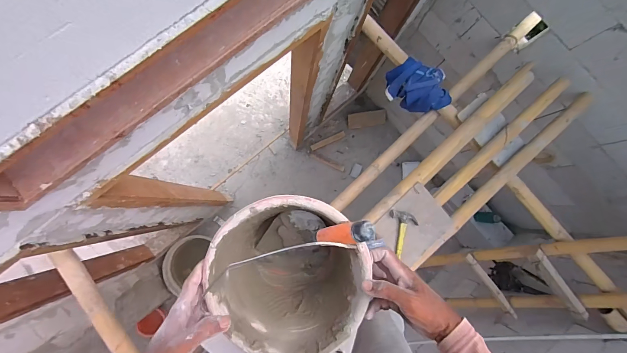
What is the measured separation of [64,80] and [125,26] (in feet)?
0.40

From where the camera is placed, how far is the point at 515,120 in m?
1.31

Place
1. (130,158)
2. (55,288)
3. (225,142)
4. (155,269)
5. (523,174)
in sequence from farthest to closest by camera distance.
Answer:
(225,142), (155,269), (523,174), (55,288), (130,158)

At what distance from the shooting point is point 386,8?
1.56 meters

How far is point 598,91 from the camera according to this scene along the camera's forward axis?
131.6 centimetres

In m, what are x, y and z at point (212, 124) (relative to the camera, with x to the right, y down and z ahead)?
(-0.883, -0.454, 2.756)

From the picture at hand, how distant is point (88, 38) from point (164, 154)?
2.40 meters

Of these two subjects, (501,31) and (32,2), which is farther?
(501,31)

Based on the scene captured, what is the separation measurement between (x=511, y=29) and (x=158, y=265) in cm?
275.5

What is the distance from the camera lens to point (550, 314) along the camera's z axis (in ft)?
5.28

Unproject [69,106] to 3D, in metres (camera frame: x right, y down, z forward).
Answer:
(-0.391, -0.113, 0.504)

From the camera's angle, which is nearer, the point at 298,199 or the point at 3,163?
the point at 298,199

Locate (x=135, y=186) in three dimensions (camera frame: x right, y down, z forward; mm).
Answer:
(-621, 35, 1095)

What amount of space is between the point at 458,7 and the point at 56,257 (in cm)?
202.0

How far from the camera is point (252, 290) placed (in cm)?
56.8

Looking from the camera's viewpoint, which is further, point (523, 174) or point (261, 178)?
point (261, 178)

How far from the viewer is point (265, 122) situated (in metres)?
2.80

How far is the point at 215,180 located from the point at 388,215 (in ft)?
6.17

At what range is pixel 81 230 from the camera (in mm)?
965

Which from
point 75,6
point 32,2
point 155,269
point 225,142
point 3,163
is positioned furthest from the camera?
point 225,142

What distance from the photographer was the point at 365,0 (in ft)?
3.29

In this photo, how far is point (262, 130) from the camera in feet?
9.16

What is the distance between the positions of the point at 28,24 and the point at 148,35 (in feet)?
0.53
